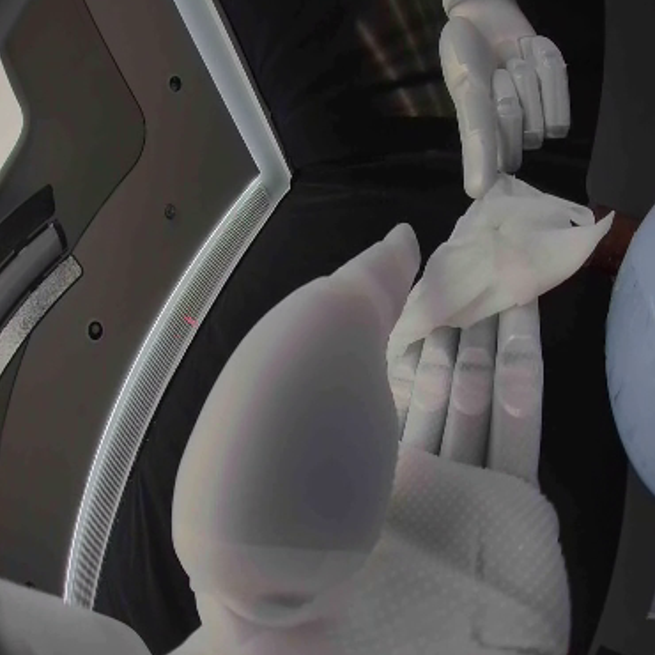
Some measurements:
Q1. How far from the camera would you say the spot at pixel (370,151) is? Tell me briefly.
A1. Roughly 112.1cm.

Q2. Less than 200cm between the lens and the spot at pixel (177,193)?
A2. yes

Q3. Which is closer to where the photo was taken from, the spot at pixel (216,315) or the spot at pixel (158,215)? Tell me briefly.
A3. The spot at pixel (158,215) is nearer.

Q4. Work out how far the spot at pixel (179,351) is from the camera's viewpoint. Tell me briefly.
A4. Approximately 119.2cm.

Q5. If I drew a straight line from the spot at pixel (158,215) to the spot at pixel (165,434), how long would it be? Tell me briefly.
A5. Looks like 86.4cm.

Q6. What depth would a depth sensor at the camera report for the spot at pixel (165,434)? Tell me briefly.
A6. Around 102.7cm.

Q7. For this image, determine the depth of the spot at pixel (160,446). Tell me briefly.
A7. Somewhere near 100.8cm.

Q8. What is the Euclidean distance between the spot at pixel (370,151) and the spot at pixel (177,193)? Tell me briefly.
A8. The distance is about 100.8cm.

